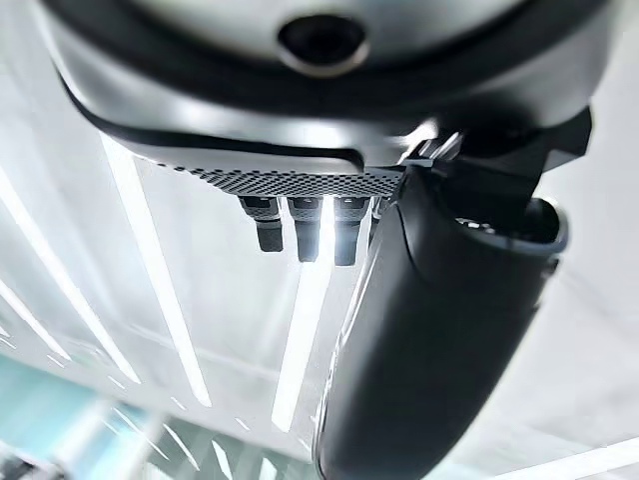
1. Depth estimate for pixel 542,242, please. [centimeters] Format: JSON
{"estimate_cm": 5.6}
